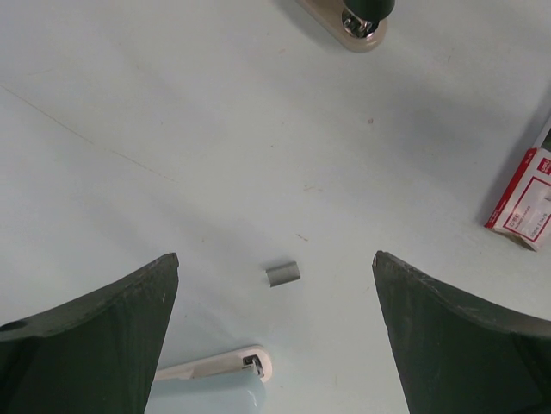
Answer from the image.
The small bent staple lies roughly 5.0 inches from the fingertips.
The TCP must translate sideways to align with the red-and-white box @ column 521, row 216, by 7.1 inches right.
Relative to the camera, the red-and-white box sits at a depth of 9.7 inches.
